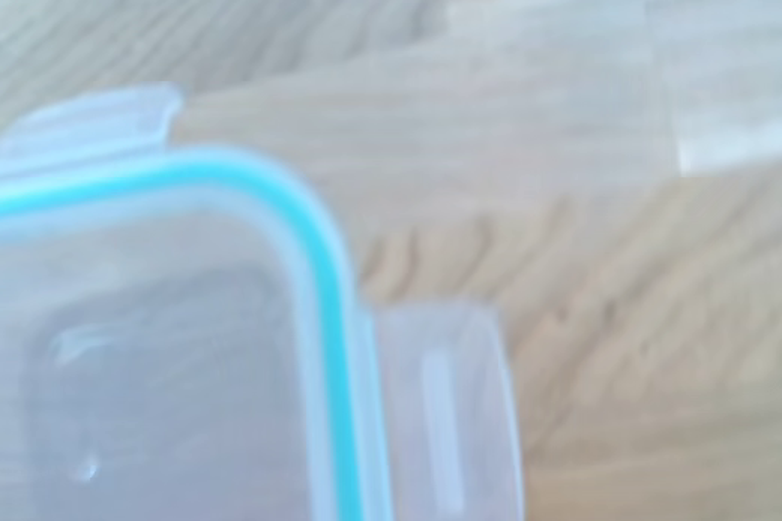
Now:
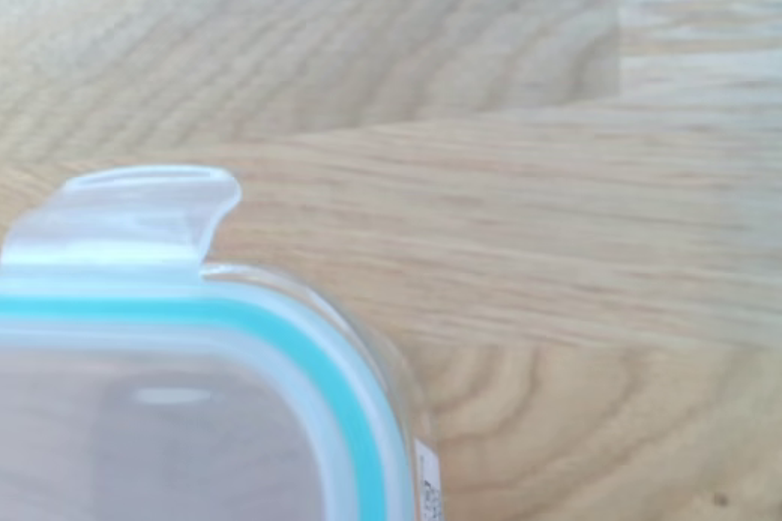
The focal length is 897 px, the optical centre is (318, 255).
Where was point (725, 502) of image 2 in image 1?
[565, 316]
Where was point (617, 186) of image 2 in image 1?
[457, 98]
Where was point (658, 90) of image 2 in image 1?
[476, 26]
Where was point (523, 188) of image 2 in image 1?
[386, 110]
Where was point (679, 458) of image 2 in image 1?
[529, 290]
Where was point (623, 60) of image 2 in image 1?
[448, 7]
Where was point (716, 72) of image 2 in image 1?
[515, 8]
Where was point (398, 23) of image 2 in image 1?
[272, 0]
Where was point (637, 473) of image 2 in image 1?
[500, 308]
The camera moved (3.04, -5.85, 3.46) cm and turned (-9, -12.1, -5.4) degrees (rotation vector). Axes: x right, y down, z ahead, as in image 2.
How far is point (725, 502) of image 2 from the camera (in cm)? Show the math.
In image 1: (565, 316)
Lens distortion: small
Corrected for the turn = (565, 316) rotated by (9, 12.1, 5.4) degrees = (784, 208)
Shift in y = 208 - 502 = -294 px
Pixels from centre = 208 - 255 = -47 px
Depth = (focal length * move down - pixels from centre * move ahead) / shift = (897 * (-5.85) - (-47) * 3.46) / (-294) = (-5247.45 - (-162.62)) / (-294) = -5084.83 / (-294) = 17.3 cm
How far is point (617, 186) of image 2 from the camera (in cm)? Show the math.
In image 1: (457, 98)
Lens distortion: small
Corrected for the turn = (457, 98) rotated by (9, 12.1, 5.4) degrees = (694, -42)
Shift in y = -42 - 186 = -228 px
Pixels from centre = -42 - 255 = -297 px
Depth = (focal length * move down - pixels from centre * move ahead) / shift = (897 * (-5.85) - (-297) * 3.46) / (-228) = (-5247.45 - (-1027.62)) / (-228) = -4219.83 / (-228) = 18.5 cm
